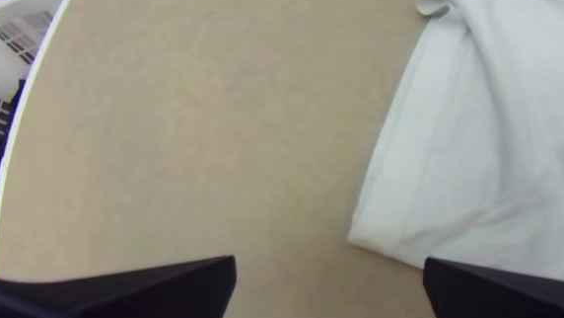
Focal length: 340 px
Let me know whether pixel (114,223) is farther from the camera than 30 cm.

No.

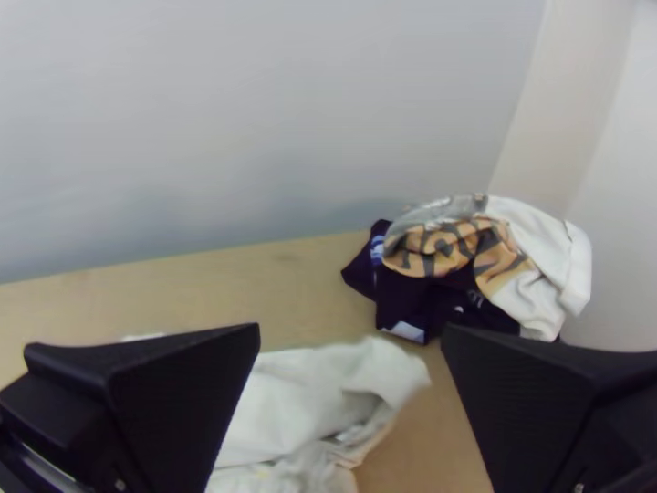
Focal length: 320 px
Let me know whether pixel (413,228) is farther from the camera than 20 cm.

Yes.

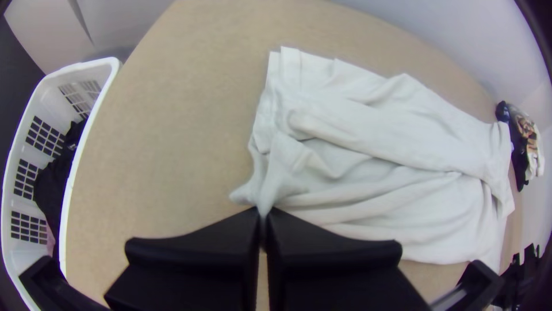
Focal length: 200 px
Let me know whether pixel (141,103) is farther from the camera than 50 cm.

No.

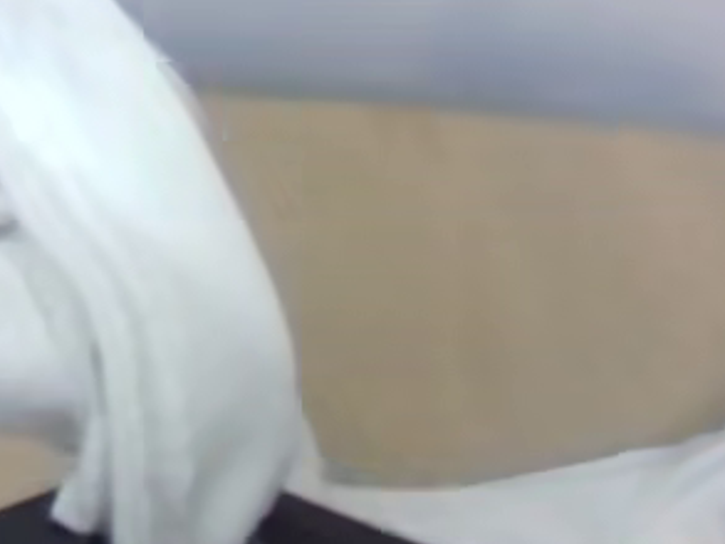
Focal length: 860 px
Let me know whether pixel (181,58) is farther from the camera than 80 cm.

No.

